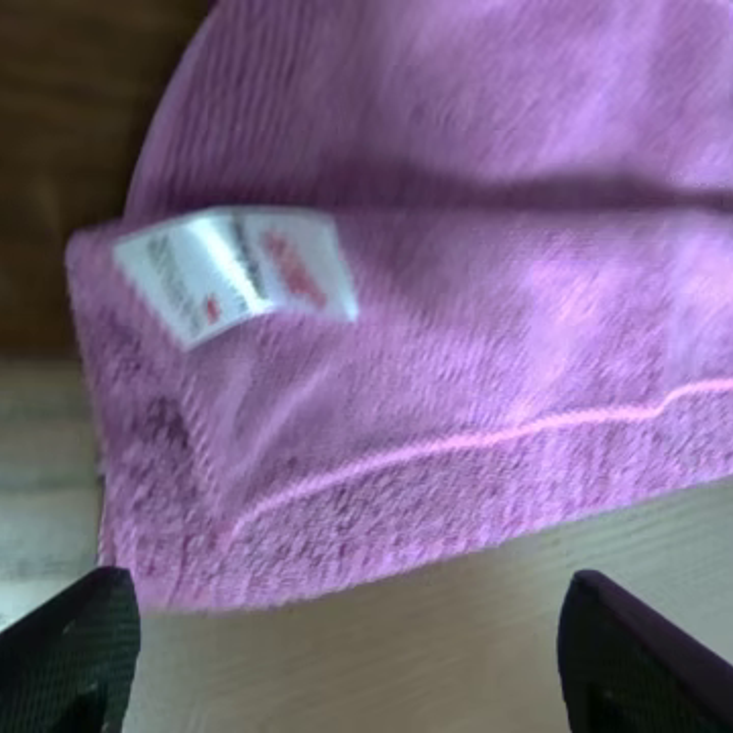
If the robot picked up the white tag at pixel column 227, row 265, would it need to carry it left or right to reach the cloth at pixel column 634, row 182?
right
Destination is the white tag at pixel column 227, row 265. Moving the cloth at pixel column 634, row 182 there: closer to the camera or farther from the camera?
closer
